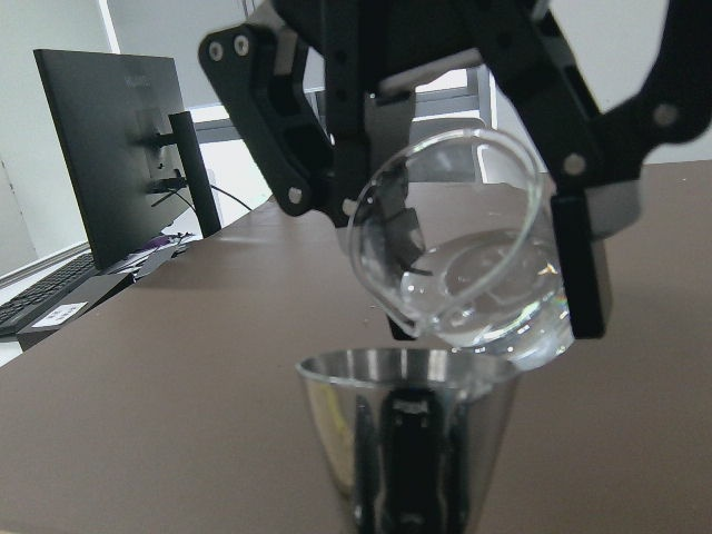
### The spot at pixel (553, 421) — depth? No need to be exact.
The spot at pixel (553, 421) sits about 38 cm away.

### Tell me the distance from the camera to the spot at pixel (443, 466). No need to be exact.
Its depth is about 12 cm.

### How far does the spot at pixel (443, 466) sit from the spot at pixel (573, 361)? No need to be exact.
Around 37 cm, point to point.

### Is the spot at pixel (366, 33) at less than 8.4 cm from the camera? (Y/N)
N

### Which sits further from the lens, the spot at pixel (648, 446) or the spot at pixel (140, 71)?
Looks like the spot at pixel (140, 71).

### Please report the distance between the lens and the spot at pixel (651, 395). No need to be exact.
That's 39 cm.

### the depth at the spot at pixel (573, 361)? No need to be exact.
Roughly 45 cm from the viewpoint.

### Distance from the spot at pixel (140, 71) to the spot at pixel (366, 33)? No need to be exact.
Somewhere around 99 cm.

